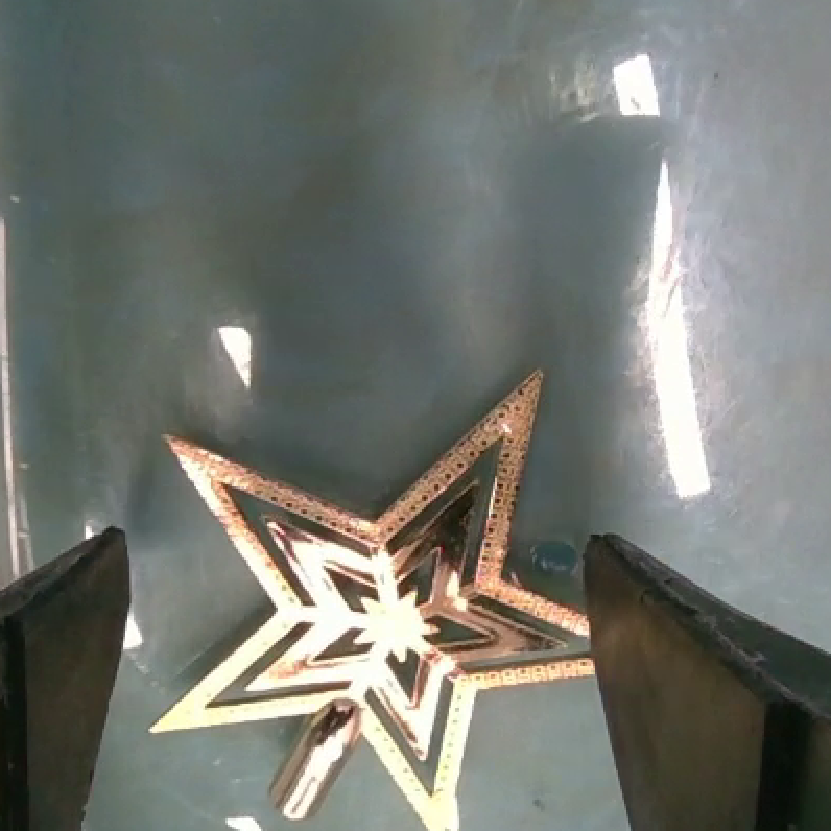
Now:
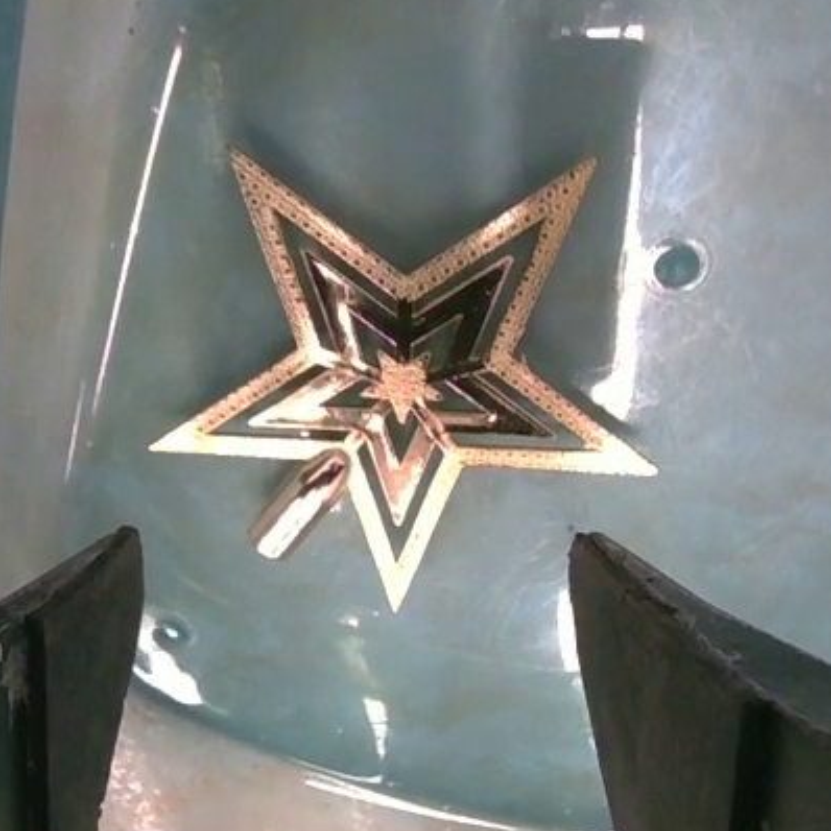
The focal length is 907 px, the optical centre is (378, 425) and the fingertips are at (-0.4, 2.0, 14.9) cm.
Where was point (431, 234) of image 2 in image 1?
[383, 482]
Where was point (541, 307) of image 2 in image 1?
[519, 525]
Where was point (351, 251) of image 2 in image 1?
[312, 508]
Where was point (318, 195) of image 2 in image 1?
[266, 462]
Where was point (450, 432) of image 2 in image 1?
[455, 660]
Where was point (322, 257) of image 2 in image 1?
[283, 520]
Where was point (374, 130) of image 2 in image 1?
[310, 392]
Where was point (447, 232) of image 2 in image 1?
[406, 472]
